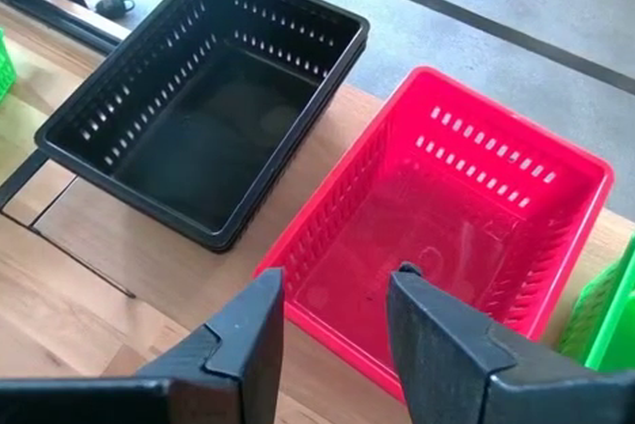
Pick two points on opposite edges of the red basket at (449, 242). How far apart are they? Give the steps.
True span ≈ 11.9 cm
Opposite edges: (339, 162), (550, 316)
Span in pixels = √((550 − 339)² + (316 − 162)²) = 261 px
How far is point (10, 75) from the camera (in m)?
0.483
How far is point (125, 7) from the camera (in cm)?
160.1
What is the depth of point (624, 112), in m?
1.521
